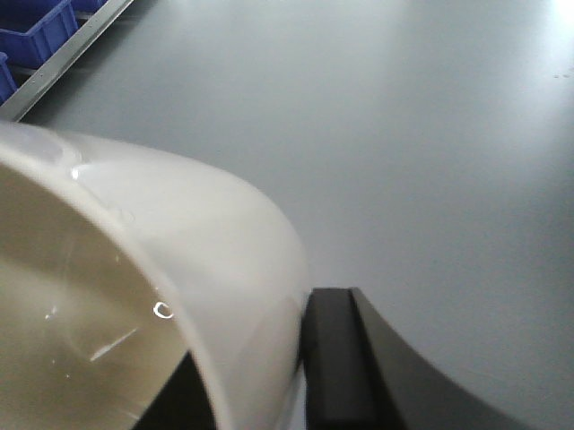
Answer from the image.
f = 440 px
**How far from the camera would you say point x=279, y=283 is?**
0.11 metres.

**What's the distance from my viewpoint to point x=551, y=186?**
1.34 metres.

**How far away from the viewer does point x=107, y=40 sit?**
2.37 metres.

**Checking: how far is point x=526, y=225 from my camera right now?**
1.26 metres.

